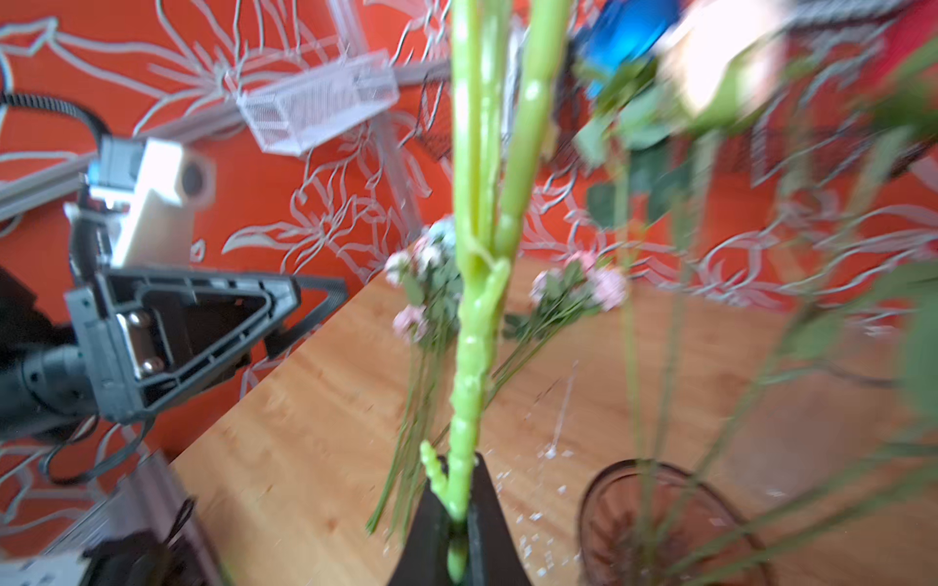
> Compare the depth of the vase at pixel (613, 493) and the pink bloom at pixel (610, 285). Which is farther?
The pink bloom
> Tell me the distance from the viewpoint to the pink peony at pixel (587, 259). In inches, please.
23.9 inches
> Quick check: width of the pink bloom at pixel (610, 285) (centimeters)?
6.1 centimeters
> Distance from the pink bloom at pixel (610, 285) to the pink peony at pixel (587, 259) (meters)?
0.084 meters
